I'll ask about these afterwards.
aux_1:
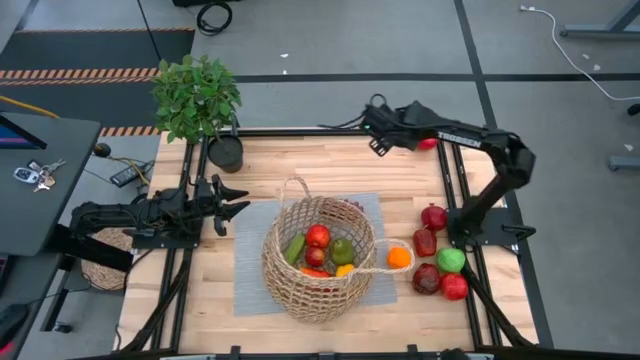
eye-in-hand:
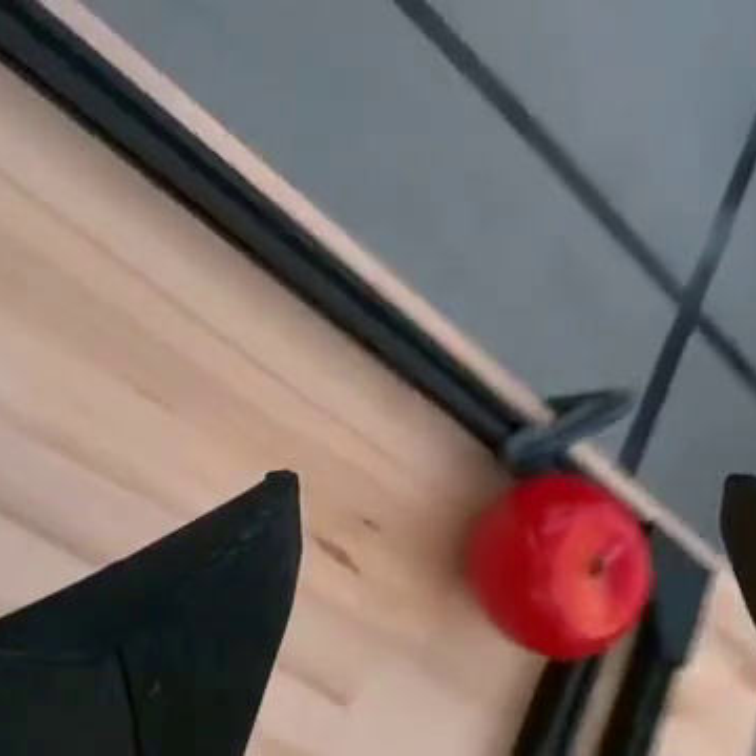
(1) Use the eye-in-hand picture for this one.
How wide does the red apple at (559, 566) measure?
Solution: 0.081 m
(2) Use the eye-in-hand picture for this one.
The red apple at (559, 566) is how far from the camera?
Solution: 0.289 m
